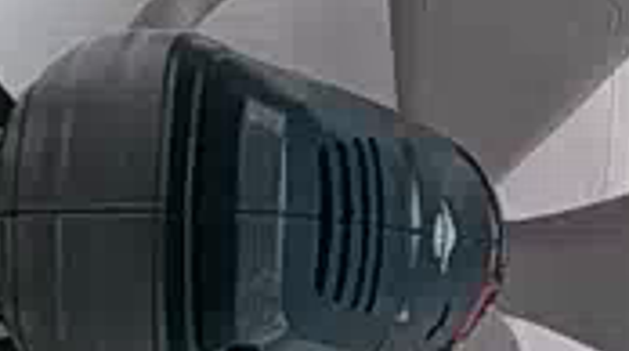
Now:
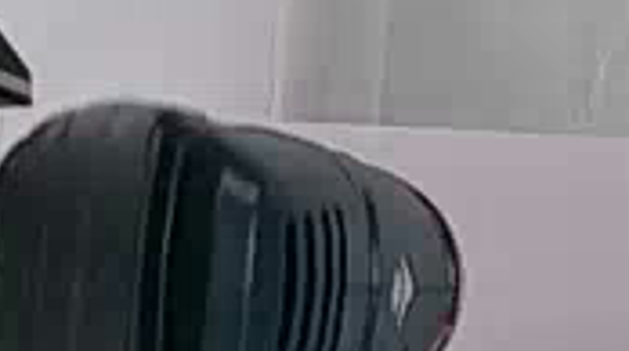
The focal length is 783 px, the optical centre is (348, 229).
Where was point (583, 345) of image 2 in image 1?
out of view
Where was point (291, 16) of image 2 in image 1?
out of view
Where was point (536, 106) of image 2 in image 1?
out of view
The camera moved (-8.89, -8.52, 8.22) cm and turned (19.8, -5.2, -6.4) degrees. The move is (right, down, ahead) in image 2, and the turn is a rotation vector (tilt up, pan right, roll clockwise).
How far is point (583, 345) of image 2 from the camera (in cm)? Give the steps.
Match in image 1: out of view, so can't triangulate
Depth by eye: about 28.5 cm
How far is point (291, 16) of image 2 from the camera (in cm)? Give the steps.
Match in image 1: out of view, so can't triangulate
Depth by eye: about 87.3 cm
